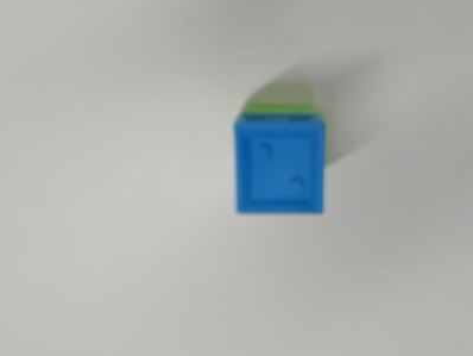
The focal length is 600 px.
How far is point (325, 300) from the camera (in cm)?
49.5
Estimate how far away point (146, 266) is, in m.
0.49
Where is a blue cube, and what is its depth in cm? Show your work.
Position in the image: (279, 147)
Opposite edges: (237, 163), (323, 163)
Size in pixels = 323 − 237 = 86 px
Physical size ≈ 5.1 cm
Depth = focal length × physical size ÷ size in pixels = 600 × 5.1 ÷ 86 = 35.6 cm
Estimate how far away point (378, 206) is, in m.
0.47
